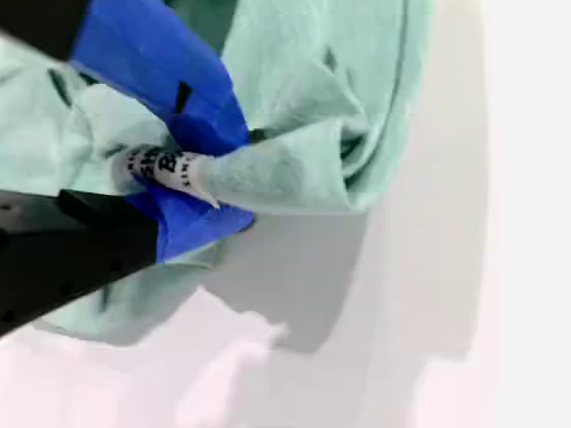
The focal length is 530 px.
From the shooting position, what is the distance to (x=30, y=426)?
22.1 cm

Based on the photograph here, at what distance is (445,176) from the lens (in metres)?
0.165

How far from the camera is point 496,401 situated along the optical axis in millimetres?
146

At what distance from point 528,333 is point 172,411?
123 mm

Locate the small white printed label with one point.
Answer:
(167, 165)

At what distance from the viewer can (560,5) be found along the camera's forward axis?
0.525 ft

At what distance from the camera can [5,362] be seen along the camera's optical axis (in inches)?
9.37

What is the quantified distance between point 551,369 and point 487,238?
0.042 m

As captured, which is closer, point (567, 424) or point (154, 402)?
point (567, 424)

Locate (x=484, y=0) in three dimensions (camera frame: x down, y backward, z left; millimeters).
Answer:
(-75, -172, -63)

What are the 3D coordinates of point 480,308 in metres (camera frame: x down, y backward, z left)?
(0.030, -0.152, -0.056)

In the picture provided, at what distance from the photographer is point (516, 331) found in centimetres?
14.7

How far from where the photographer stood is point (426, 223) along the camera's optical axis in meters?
0.164

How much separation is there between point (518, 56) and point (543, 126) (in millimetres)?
26

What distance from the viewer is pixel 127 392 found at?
202 millimetres
